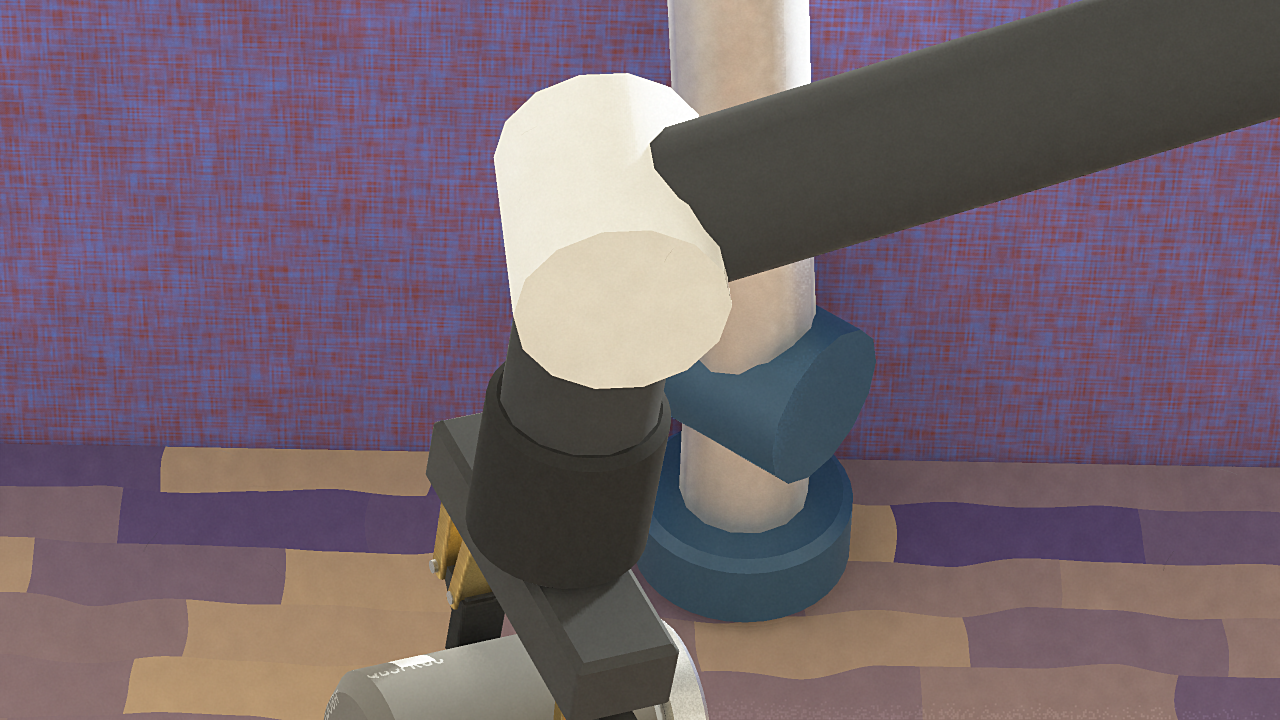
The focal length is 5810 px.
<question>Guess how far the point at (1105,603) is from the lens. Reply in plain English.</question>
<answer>Maybe 2.27 meters.</answer>
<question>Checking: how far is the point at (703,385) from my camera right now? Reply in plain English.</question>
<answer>I'd say 2.19 meters.</answer>
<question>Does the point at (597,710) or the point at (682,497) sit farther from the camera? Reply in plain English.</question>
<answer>The point at (682,497) is further.</answer>
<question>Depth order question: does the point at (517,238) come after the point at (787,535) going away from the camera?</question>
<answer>No</answer>
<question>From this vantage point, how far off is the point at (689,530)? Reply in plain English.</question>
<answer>I'd say 2.25 meters.</answer>
